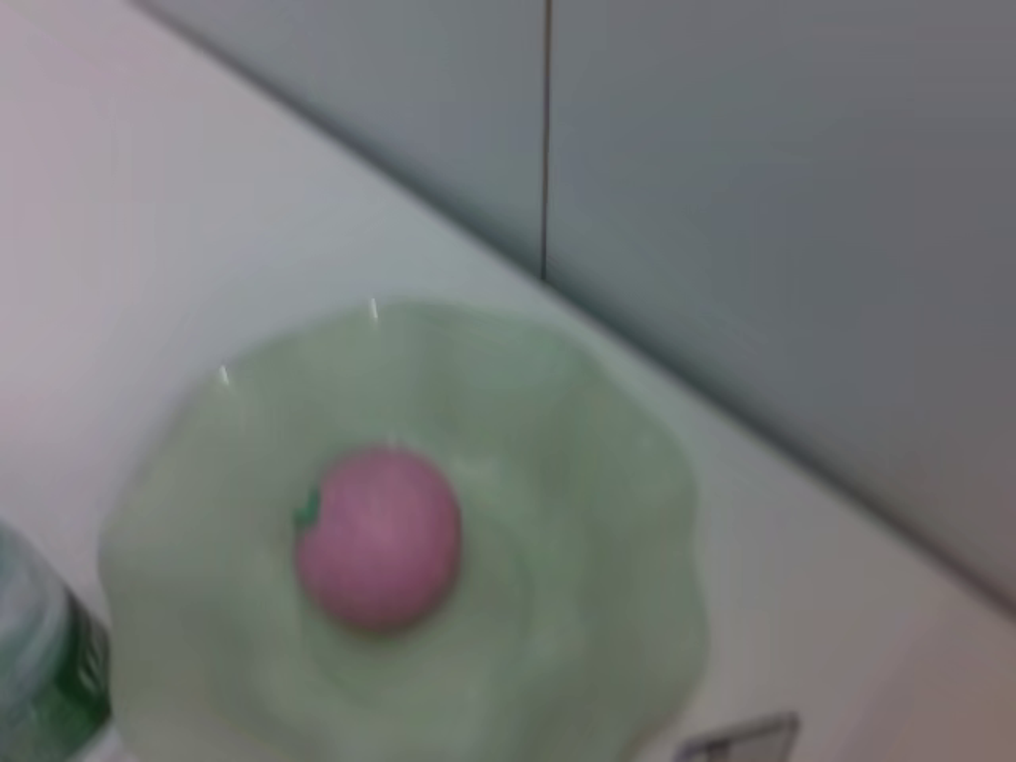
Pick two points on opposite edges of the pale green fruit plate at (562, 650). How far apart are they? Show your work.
True span ≈ 21.4 cm
Opposite edges: (105, 532), (691, 532)
Span in pixels = 691 - 105 = 586 px
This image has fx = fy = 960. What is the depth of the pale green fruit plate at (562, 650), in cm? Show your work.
Depth = focal length × true span / span in pixels = 960 × 21.4 / 586 = 35.1 cm
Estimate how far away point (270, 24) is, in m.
0.515
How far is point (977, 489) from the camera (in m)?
0.375
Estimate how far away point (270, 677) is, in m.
0.373
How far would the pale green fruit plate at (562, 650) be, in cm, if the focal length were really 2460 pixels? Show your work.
Depth = focal length × true span / span in pixels = 2460 × 21.4 / 586 = 89.8 cm
